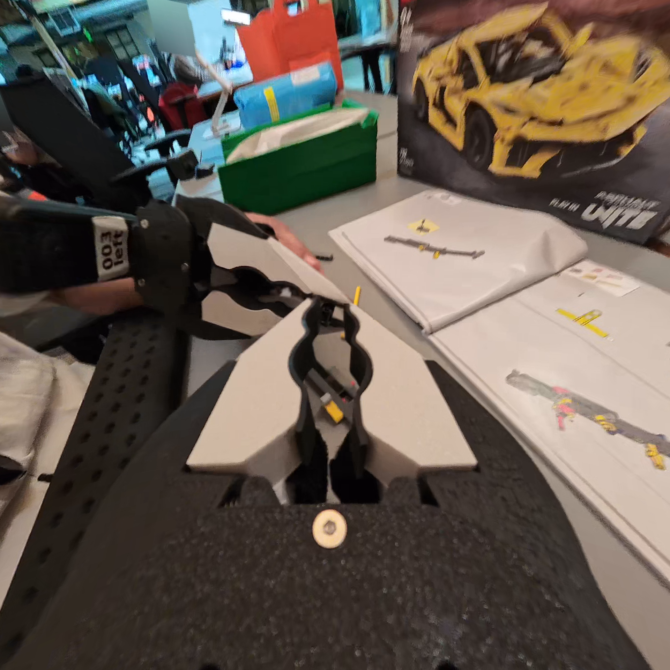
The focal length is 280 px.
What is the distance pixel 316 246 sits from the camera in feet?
1.404

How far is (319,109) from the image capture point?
60.1cm

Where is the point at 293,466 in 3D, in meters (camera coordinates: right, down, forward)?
(-0.011, 0.034, 0.074)

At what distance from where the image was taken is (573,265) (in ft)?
0.948

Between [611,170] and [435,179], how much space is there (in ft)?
0.766

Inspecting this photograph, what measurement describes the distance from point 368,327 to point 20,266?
15.7 cm

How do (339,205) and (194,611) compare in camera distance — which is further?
(339,205)

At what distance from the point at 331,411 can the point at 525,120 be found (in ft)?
1.279

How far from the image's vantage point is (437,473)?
0.063 m

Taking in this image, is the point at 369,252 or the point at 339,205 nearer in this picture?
the point at 369,252

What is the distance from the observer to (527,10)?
0.906 ft

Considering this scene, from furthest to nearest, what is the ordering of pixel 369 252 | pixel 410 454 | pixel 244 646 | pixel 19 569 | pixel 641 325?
pixel 369 252, pixel 641 325, pixel 19 569, pixel 410 454, pixel 244 646

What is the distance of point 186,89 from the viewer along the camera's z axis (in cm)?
239.5

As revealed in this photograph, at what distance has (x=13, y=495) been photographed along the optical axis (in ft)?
0.769

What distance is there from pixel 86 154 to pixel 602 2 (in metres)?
1.488

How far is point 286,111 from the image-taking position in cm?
103.9

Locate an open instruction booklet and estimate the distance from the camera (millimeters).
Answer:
(471, 272), 300 millimeters

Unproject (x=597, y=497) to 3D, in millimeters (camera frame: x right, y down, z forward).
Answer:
(154, 96, 165)
